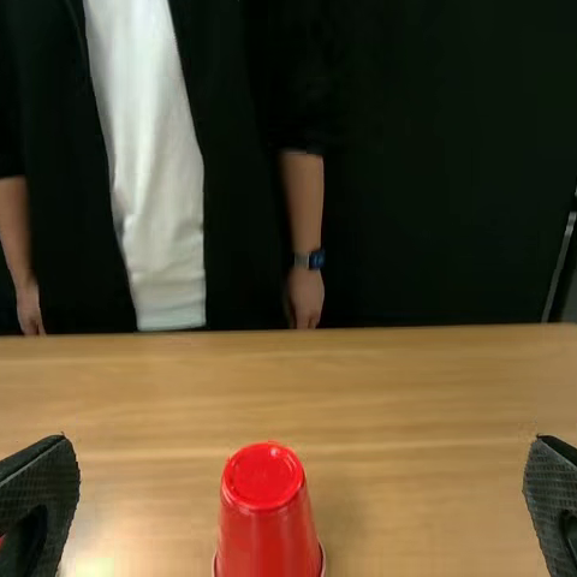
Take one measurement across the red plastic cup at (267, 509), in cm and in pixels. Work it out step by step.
Actual size ≈ 6.7 cm
Opposite edges: (221, 509), (310, 509)
Size in the image = 310 − 221 = 89 px
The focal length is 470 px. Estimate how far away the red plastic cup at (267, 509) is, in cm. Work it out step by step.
Distance from the camera = focal length × actual size ÷ size in the image = 470 × 6.7 ÷ 89 = 35.4 cm
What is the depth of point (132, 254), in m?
0.685
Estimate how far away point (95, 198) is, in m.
0.649
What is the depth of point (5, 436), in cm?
53.7
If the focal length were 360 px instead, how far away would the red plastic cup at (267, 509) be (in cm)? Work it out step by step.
Distance from the camera = focal length × actual size ÷ size in the image = 360 × 6.7 ÷ 89 = 27.1 cm
